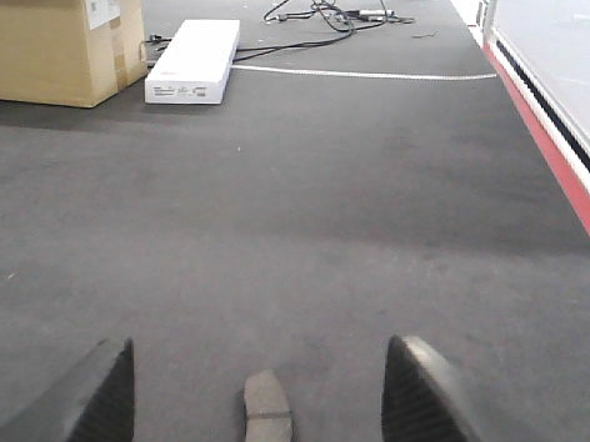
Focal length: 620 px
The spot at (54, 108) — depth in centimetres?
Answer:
109.9
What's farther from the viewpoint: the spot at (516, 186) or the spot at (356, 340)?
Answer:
spot at (516, 186)
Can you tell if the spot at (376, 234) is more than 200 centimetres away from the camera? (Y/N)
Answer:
N
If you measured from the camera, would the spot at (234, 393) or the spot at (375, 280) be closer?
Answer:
spot at (234, 393)
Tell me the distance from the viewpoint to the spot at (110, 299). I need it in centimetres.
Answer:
58.9
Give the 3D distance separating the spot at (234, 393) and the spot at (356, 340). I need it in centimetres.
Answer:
12.5
